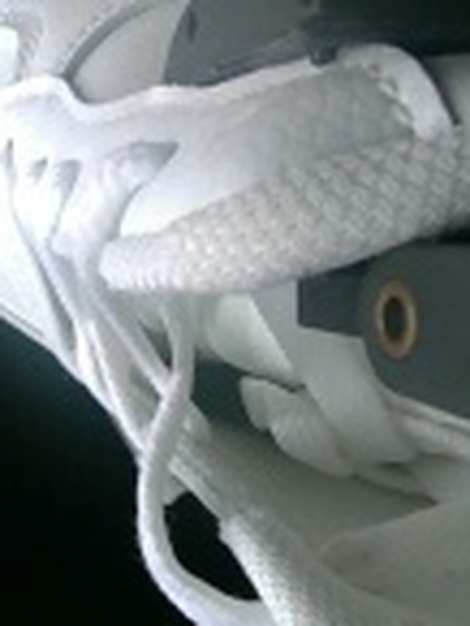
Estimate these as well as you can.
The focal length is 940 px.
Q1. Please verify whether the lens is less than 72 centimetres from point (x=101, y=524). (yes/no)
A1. no

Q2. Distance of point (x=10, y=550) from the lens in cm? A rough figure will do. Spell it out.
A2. one hundred thirty-three centimetres

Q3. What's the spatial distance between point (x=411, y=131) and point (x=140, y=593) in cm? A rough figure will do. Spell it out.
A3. one hundred thirty-three centimetres

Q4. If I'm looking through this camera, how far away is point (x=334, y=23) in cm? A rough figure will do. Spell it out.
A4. eight centimetres

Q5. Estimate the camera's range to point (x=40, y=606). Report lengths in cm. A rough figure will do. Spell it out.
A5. one hundred thirty centimetres

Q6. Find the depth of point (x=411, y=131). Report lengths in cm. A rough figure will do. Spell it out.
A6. eight centimetres

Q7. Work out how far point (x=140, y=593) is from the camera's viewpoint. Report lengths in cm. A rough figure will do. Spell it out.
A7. one hundred thirty-three centimetres

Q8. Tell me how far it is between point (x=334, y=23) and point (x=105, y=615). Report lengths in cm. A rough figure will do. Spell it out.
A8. one hundred thirty-two centimetres

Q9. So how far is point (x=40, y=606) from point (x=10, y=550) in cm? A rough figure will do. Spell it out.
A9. nine centimetres

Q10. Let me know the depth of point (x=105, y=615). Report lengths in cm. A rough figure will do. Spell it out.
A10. one hundred thirty-one centimetres

